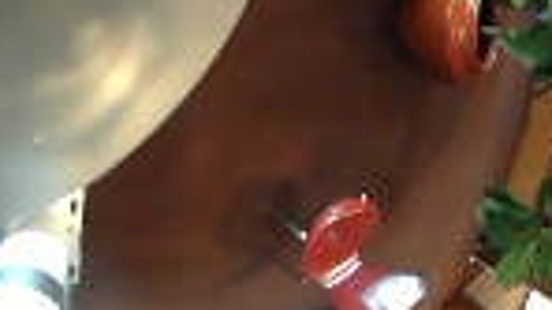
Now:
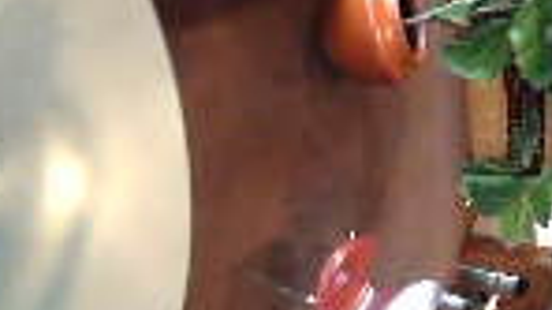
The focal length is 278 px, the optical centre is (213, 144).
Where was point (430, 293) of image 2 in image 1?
[416, 291]
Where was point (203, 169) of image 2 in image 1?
[251, 80]
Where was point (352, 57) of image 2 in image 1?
[422, 40]
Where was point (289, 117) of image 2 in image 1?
[345, 72]
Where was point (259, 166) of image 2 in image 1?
[301, 102]
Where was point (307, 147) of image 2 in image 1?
[351, 109]
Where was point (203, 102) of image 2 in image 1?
[272, 20]
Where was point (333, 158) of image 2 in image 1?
[371, 133]
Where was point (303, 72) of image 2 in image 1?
[373, 39]
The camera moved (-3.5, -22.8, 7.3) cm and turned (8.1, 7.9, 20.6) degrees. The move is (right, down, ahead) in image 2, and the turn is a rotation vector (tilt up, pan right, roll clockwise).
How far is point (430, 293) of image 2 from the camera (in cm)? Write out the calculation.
Match in image 1: (416, 291)
Lens distortion: too large to triangulate
Depth ≈ 98.9 cm
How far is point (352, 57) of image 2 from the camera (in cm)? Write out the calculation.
Match in image 1: (422, 40)
Lens distortion: too large to triangulate
Depth ≈ 130.9 cm
